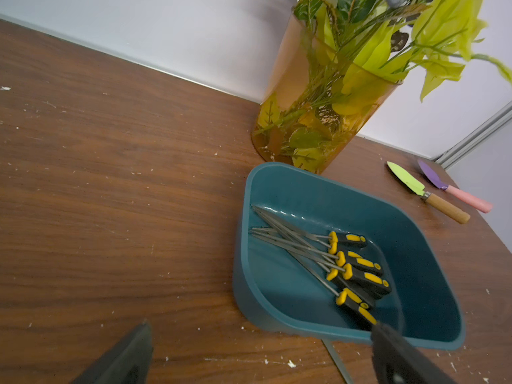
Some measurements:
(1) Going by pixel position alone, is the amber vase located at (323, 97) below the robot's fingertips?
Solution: no
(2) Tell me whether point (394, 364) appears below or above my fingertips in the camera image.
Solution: below
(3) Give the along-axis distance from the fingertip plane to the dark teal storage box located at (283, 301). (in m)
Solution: roughly 0.101 m
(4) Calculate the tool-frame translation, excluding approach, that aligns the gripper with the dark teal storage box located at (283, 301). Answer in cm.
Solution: right: 2.6 cm; down: 10.4 cm
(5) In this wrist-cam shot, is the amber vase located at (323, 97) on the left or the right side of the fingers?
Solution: right
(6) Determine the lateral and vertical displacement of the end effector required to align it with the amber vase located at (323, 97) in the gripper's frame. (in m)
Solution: right: 0.083 m; up: 0.069 m
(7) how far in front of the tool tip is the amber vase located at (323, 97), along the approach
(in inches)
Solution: roughly 9.8 in
